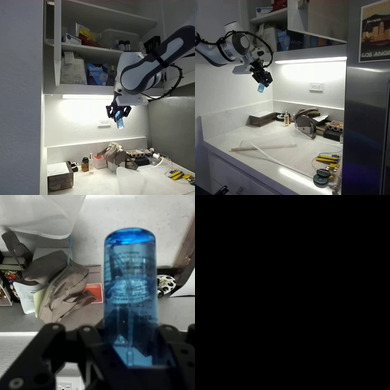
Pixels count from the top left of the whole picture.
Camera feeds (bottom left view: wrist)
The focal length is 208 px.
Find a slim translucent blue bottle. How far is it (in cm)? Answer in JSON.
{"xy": [130, 270], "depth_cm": 12.9}
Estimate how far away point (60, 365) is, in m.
0.10
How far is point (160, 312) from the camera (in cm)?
62.0
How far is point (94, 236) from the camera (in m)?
0.50
